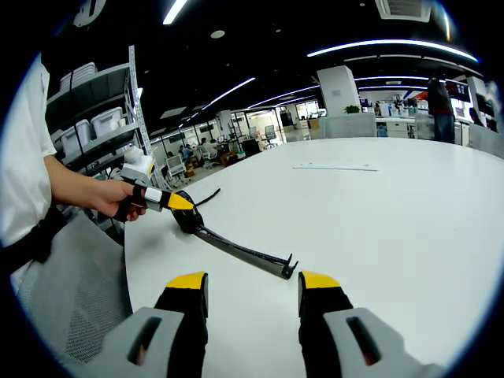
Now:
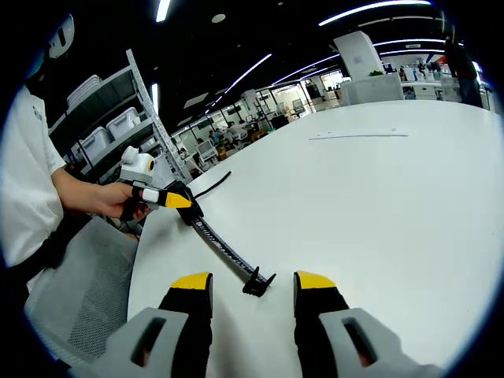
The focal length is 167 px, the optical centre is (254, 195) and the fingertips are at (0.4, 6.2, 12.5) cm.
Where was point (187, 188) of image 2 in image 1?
[187, 194]
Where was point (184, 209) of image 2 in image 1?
[183, 213]
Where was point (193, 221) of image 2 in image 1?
[193, 228]
